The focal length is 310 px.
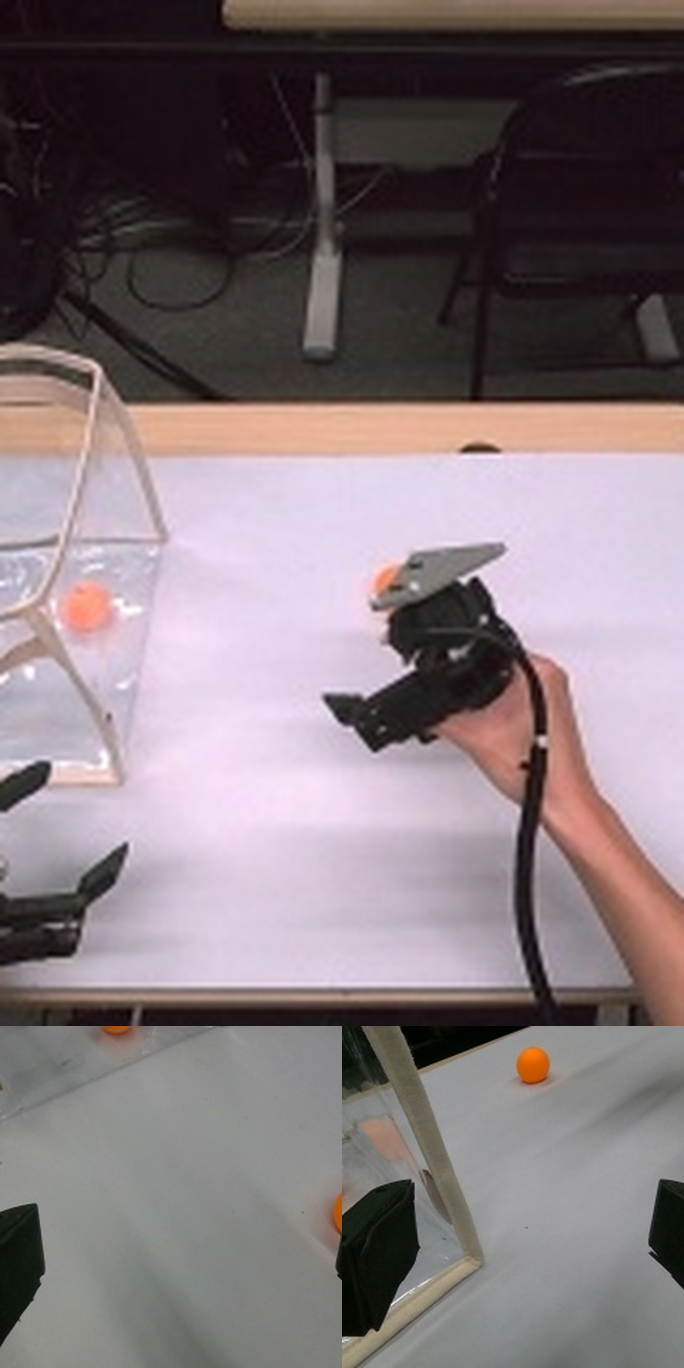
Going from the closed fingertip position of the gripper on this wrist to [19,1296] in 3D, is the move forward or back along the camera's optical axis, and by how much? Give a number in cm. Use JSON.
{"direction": "back", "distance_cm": 4.0}

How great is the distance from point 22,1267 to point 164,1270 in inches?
4.71

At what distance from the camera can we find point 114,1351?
0.17m

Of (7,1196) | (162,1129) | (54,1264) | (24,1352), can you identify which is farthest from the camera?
(162,1129)

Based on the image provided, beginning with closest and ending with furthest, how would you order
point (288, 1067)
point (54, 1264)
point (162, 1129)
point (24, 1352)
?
point (24, 1352) < point (54, 1264) < point (162, 1129) < point (288, 1067)

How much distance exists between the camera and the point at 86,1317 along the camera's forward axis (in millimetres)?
173

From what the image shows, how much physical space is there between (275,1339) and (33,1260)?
0.14 metres

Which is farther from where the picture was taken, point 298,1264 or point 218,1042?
point 218,1042

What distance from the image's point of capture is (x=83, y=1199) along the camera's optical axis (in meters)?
0.21

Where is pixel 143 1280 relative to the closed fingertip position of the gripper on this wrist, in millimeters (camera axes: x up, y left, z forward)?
(-43, 23, 71)

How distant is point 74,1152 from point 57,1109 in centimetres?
4.8

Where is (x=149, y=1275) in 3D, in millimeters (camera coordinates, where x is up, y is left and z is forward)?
(-47, 13, 185)

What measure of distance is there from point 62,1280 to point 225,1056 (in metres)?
0.23

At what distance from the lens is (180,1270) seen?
0.19 metres

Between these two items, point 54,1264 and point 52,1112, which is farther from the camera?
point 52,1112

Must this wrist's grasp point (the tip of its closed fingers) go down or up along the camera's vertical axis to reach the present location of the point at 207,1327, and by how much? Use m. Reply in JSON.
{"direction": "down", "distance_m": 0.066}

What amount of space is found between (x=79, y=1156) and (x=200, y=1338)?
0.15m

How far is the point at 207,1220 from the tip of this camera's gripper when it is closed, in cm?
9.2

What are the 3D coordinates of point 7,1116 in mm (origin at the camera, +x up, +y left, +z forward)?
(65, 132, 246)

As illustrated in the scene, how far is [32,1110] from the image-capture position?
0.817ft

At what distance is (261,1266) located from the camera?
0.617ft

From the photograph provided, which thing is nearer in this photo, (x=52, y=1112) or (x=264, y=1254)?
(x=264, y=1254)

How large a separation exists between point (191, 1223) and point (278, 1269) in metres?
0.06

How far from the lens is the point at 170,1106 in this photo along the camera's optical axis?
25.1 centimetres

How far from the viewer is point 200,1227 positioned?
0.20m

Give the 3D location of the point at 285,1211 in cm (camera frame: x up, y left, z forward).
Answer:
(-1.0, -7.6, 20.6)

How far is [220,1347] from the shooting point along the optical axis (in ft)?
0.55
